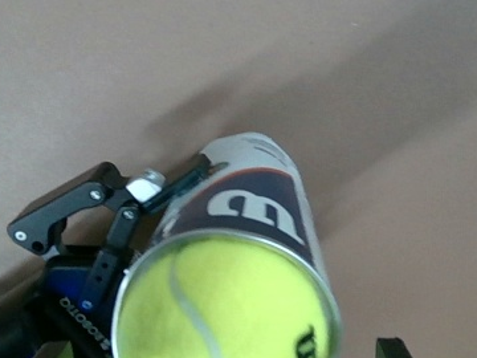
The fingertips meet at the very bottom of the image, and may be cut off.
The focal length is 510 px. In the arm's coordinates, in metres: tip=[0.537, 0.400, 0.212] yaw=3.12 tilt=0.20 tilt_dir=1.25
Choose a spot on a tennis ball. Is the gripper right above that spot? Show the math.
Tennis ball: pixel (221, 328)
Spot straight below the gripper: (225, 347)
Gap right in the picture ≈ 0.000 m
Gap up in the picture ≈ 0.010 m
Picture right, in the arm's axes = (cos(yaw), sin(yaw)) = (cos(3.12), sin(3.12)) = (-1.000, 0.022)
Picture up, in the arm's axes = (-sin(yaw), cos(yaw)) = (-0.022, -1.000)
Move = gap right × picture right + gap up × picture up = 0.000 × (-1.000, 0.022) + 0.010 × (-0.022, -1.000) = (0.000, -0.010) m
Goal = tip + move = (0.537, 0.400) + (0.000, -0.010) = (0.537, 0.390) m
Length of the move = √(0.000² + (-0.010)²) = 0.010 m
Lined up (within 0.02 m)? 0.010 < 0.02, so yes
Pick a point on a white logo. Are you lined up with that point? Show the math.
White logo: pixel (253, 206)
Spot straight below the gripper: (225, 347)
Gap right in the picture ≈ 0.007 m
Gap up in the picture ≈ 0.032 m
Picture right, in the arm's axes = (cos(yaw), sin(yaw)) = (cos(3.12), sin(3.12)) = (-1.000, 0.022)
Picture up, in the arm's axes = (-sin(yaw), cos(yaw)) = (-0.022, -1.000)
Move = gap right × picture right + gap up × picture up = 0.007 × (-1.000, 0.022) + 0.032 × (-0.022, -1.000) = (-0.008, -0.032) m
Goal = tip + move = (0.537, 0.400) + (-0.008, -0.032) = (0.529, 0.368) m
Length of the move = √((-0.008)² + (-0.032)²) = 0.033 m
Lined up (within 0.02 m)? 0.033 ≥ 0.02, so no
